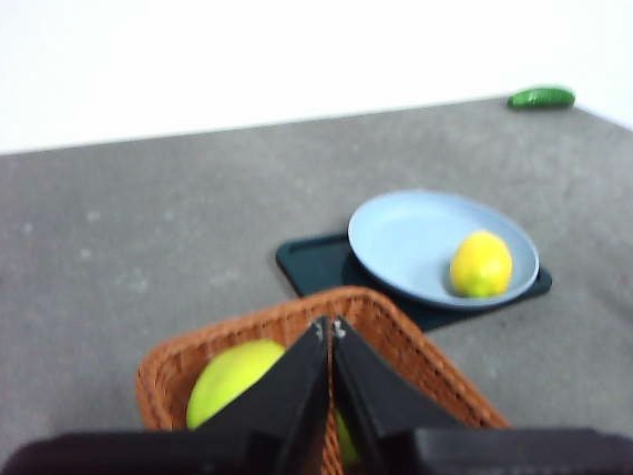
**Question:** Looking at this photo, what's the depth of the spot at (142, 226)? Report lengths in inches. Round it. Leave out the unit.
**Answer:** 23

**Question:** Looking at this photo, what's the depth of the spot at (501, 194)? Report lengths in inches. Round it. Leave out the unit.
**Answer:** 28

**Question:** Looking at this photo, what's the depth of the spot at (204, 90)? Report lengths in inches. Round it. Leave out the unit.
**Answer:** 30

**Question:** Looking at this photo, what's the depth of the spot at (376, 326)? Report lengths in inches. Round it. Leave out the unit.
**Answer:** 16

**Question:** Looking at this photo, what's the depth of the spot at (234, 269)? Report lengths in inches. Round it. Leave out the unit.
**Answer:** 21

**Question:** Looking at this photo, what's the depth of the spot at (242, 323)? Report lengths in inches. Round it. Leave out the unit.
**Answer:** 14

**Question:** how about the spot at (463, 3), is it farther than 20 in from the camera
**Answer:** Yes.

